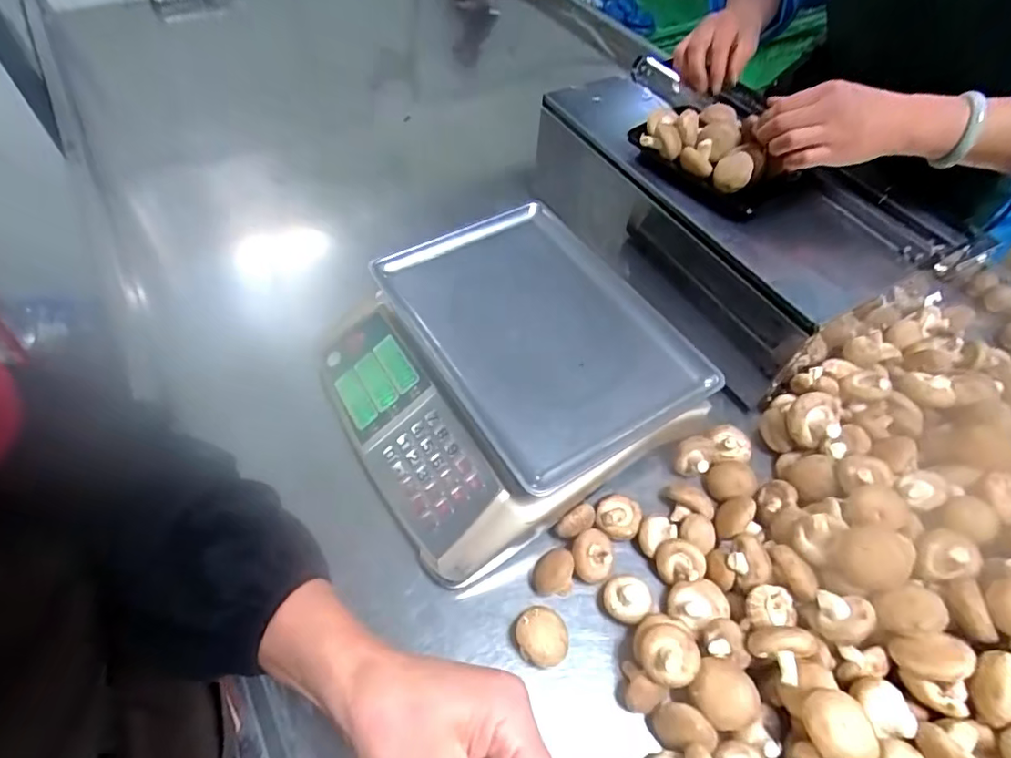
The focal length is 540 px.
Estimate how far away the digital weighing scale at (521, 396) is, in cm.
59.3
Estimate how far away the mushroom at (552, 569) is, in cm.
51.8
